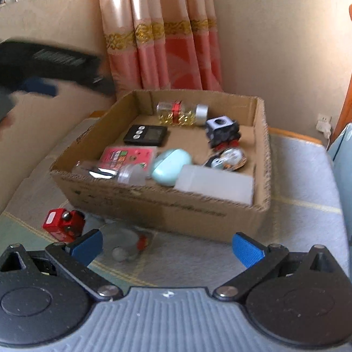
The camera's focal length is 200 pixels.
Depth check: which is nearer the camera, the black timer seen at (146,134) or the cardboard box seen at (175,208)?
the cardboard box
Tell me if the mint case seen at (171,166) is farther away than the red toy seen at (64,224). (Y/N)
Y
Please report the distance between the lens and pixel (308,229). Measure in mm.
218 millimeters
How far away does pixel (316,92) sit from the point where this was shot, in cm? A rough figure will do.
79 centimeters
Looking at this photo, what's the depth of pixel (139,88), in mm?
518 millimeters
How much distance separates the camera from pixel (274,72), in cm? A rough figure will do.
82 centimeters
